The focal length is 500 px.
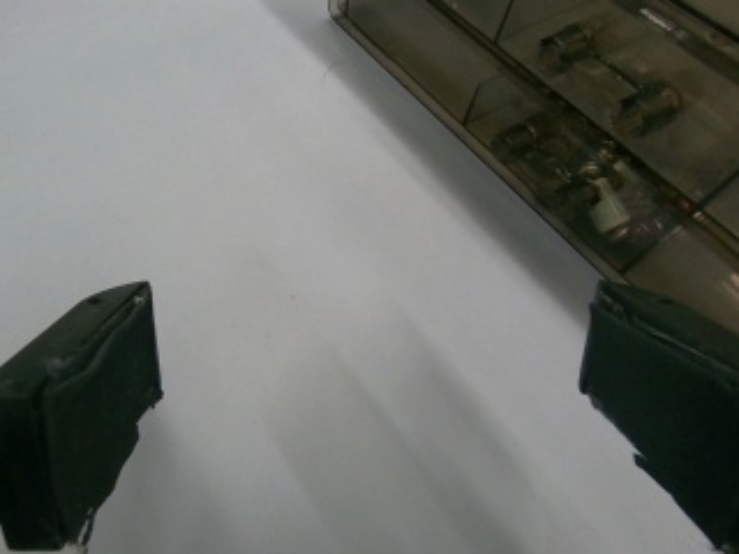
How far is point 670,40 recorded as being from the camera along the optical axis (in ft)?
0.38

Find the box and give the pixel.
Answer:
[633, 128]

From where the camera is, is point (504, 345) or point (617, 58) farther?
point (504, 345)

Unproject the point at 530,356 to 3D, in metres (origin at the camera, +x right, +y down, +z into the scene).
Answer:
(0.046, 0.023, 0.148)

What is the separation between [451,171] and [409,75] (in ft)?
0.15

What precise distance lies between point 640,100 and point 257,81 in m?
0.13

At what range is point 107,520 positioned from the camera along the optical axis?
115 mm

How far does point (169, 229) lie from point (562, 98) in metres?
0.12

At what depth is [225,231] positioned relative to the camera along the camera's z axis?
156 mm

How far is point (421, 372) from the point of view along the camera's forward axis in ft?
0.47

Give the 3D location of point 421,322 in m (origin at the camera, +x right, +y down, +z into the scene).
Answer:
(0.015, 0.013, 0.149)

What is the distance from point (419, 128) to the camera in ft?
0.61

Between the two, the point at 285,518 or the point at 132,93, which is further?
the point at 132,93

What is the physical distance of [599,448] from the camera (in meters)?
0.14

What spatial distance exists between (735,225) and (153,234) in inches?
6.12

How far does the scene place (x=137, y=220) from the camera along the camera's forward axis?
15.4cm

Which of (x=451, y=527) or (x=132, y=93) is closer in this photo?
(x=451, y=527)

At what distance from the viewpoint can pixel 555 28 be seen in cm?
13.4
